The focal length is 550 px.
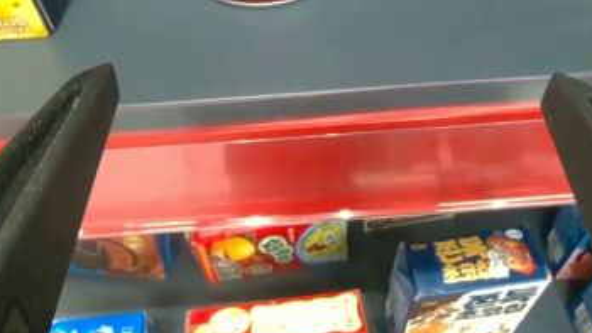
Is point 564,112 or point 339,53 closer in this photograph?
point 564,112

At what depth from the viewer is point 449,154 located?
0.210 meters

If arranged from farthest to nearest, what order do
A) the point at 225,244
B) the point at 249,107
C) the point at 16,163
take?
1. the point at 225,244
2. the point at 249,107
3. the point at 16,163

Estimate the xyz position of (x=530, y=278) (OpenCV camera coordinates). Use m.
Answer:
(0.177, 0.084, 0.429)

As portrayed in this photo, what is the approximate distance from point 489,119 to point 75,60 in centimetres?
16.1

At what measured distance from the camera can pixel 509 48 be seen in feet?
0.689

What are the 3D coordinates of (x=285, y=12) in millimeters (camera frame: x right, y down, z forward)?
(-5, -64, 225)

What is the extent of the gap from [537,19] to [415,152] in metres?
0.075

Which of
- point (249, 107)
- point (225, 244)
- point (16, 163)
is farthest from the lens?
point (225, 244)

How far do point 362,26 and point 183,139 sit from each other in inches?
3.30

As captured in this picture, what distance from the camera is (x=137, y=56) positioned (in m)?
0.215

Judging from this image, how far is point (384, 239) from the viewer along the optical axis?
1.959 feet

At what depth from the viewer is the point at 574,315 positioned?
56.2cm

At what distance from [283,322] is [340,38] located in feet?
1.033

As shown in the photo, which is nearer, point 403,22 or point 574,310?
point 403,22

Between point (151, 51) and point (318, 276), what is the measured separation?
40.4cm

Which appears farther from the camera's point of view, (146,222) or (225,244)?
(225,244)

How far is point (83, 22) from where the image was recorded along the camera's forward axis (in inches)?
8.94

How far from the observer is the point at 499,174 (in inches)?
8.52

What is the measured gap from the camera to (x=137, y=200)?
215 mm

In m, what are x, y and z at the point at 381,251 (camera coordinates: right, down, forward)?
(0.089, 0.088, 0.593)

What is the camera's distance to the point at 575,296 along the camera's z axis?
0.572 meters
